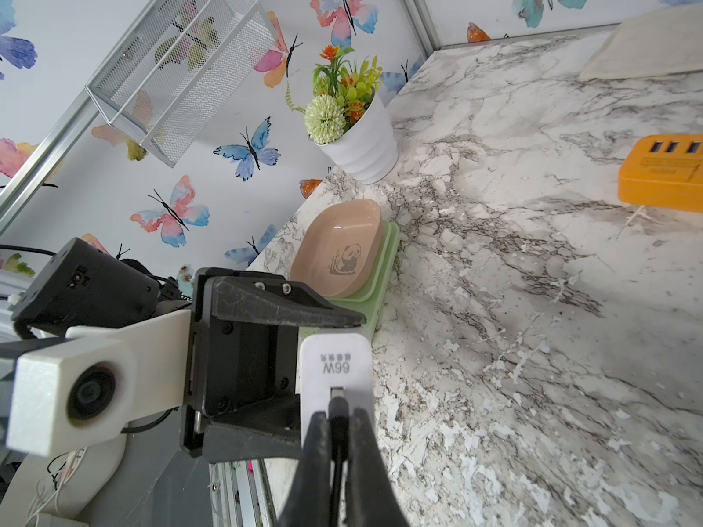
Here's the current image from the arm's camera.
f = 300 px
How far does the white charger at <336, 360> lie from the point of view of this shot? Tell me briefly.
Roughly 9.7 cm from the viewpoint.
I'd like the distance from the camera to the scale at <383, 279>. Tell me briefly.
39.4 cm or so.
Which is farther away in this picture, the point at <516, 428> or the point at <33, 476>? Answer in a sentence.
It's the point at <33, 476>.
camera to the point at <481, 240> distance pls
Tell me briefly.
36.4 cm from the camera.
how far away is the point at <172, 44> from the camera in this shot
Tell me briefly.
Roughly 50.4 cm from the viewpoint.
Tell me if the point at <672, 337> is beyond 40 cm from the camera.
Nope
